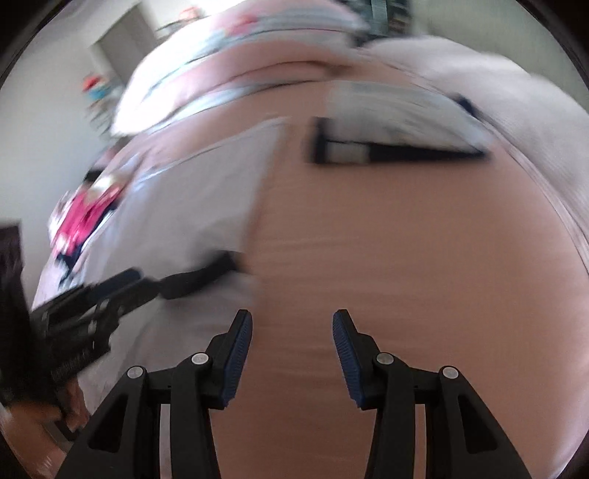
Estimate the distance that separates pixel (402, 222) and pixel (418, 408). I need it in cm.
The distance separating pixel (402, 222) and pixel (418, 408) is roughly 16.5 centimeters.
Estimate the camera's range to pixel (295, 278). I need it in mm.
The range from the camera to pixel (295, 278) is 204 millimeters.
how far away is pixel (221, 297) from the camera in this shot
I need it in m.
Along the camera's viewing axis, pixel (221, 297) is 0.215 meters out.
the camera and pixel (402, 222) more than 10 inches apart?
No
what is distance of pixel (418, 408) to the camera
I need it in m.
The range from the camera to pixel (418, 408) is 0.115 meters.
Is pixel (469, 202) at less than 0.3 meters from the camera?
Yes
